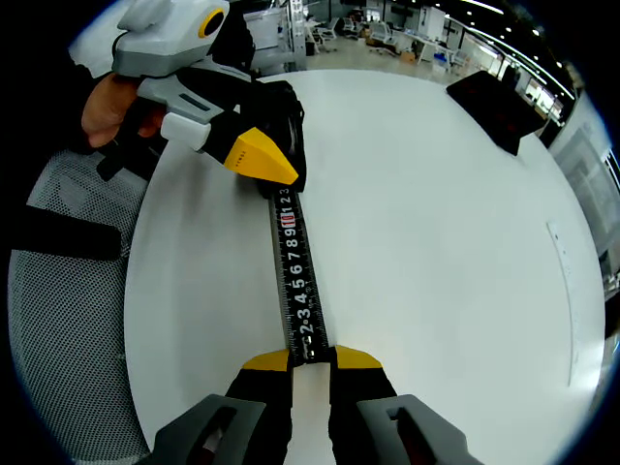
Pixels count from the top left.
Of the two, the point at [411, 356] and the point at [397, 192], the farther is the point at [397, 192].
The blade at pixel [295, 272] appears at a camera distance of 5 inches.
The point at [172, 327] appears at a camera distance of 5 inches.
A string stretched from the blade at pixel [295, 272] to the point at [282, 336] would measure 2 inches.
The distance between the lens and the point at [298, 280] is 5 inches.
The picture puts the point at [282, 336] at a depth of 5 inches.
